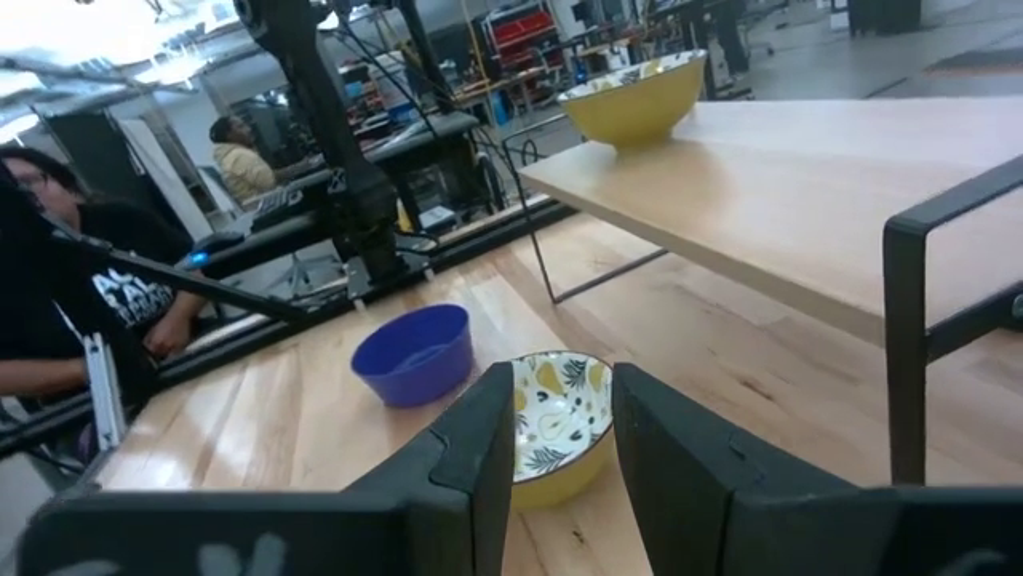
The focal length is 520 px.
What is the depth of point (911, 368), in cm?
14.9
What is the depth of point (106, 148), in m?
3.23
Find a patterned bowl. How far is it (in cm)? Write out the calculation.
Location: (563, 378)
Edges: (561, 352), (561, 500)
Size in the image = 500 - 352 = 148 px
Real size ~ 9.7 cm
Distance = focal length * real size / size in the image = 520 * 9.7 / 148 = 34.1 cm
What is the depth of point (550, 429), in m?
0.36
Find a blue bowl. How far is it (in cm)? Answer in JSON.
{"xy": [403, 352], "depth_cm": 53.8}
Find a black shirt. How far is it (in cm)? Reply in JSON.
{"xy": [37, 335], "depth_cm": 124.0}
